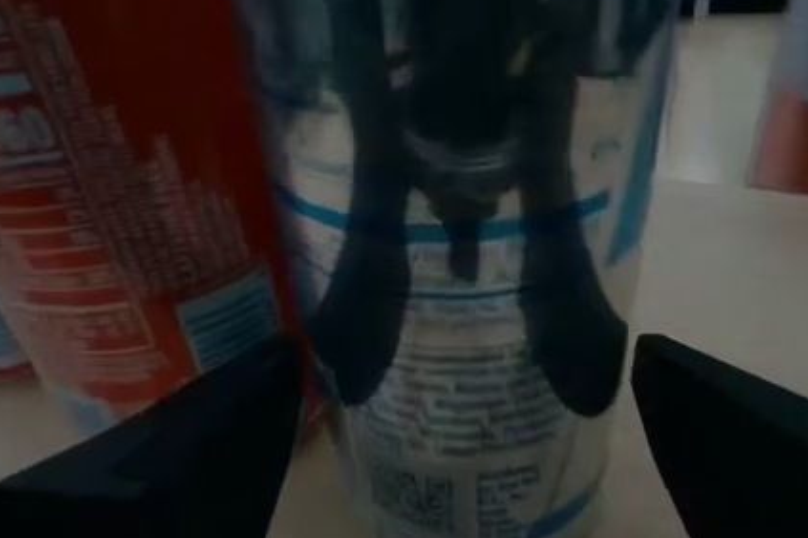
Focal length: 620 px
### Which way should you move, and how far in each direction, so you point directly at the red Zero can seen at <35, 29>? Measure in metres.
left 0.058; up 0.056

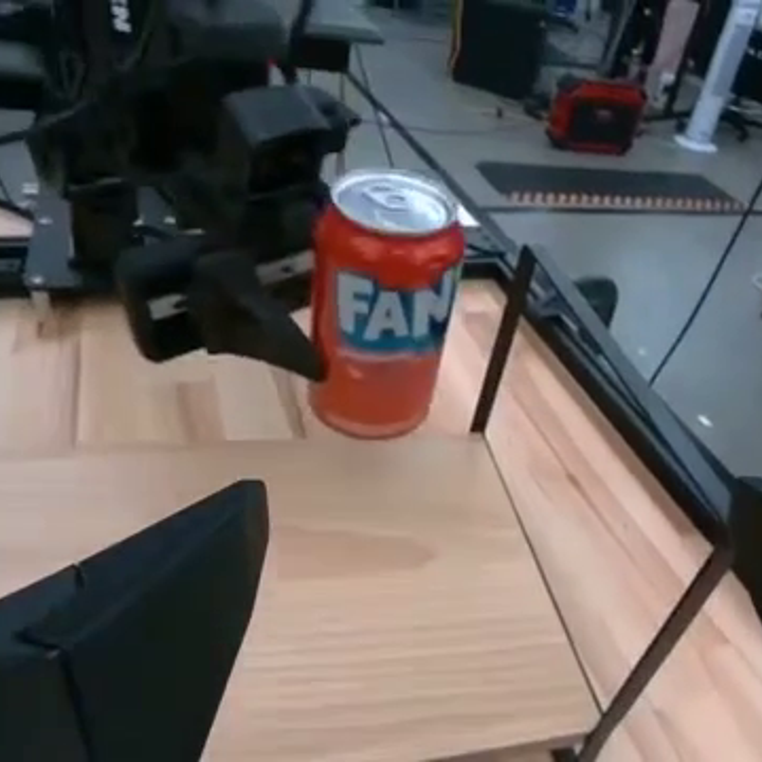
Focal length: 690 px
### Which way should you move, and how far in each direction, so you point directly at the can seen at <388, 229>? Measure in metres.
left 0.032; up 0.018

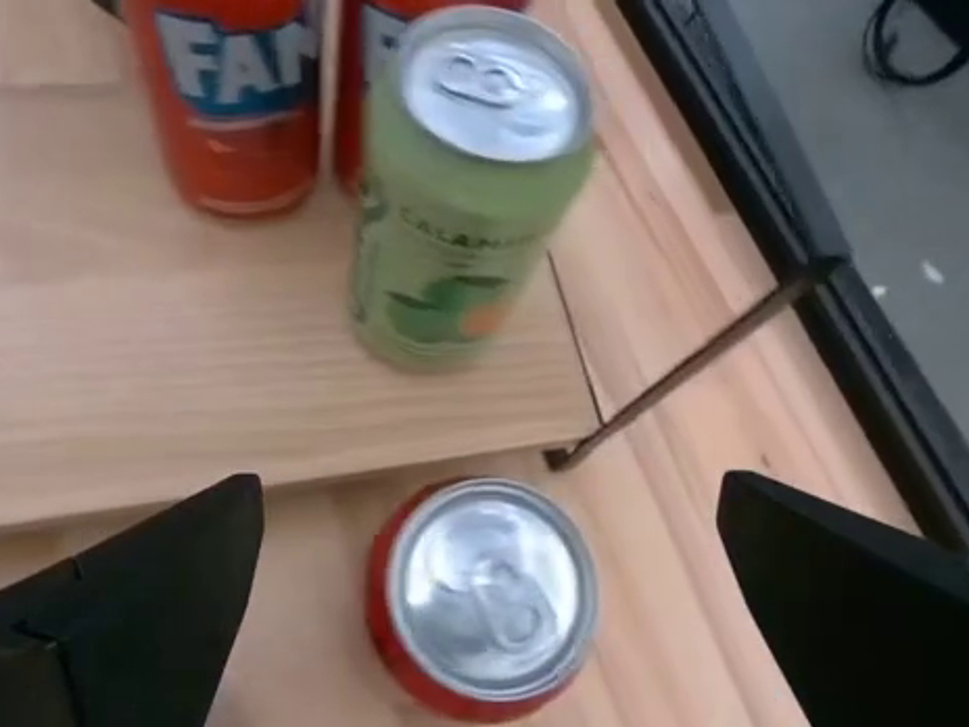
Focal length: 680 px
### Which way should you move, and how far in each direction, so you point directly at the red Fanta can seen at <228, 51>? Measure in metres.
left 0.074; up 0.077

